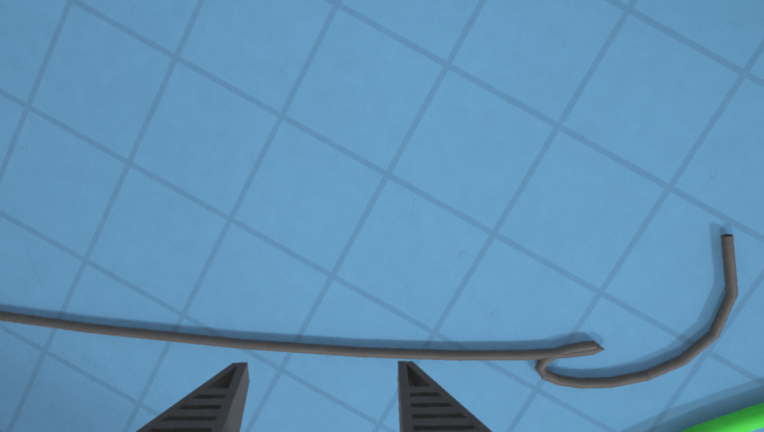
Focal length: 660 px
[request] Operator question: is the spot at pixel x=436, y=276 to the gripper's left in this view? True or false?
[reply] false
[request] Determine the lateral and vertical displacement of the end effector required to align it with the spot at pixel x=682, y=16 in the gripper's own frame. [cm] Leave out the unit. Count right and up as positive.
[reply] (10.3, 5.3)
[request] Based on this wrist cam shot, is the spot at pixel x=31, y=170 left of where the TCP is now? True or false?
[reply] true
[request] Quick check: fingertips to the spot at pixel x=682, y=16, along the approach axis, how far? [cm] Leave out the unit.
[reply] 9.7
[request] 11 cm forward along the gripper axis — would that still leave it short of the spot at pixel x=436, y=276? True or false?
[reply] false
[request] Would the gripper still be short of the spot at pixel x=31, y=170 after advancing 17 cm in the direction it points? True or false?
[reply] false
